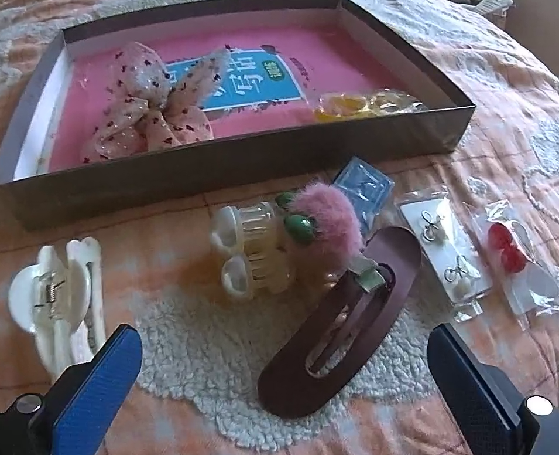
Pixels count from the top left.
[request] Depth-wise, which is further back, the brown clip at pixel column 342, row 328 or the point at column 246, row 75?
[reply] the point at column 246, row 75
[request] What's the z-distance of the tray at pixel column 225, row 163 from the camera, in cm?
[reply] ~18.4 cm
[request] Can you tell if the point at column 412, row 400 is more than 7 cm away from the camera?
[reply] yes
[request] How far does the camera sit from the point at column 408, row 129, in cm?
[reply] ~20.5 cm
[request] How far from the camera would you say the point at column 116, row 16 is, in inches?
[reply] ~11.2 in
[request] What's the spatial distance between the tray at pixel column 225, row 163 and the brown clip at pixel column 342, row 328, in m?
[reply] ~0.100 m
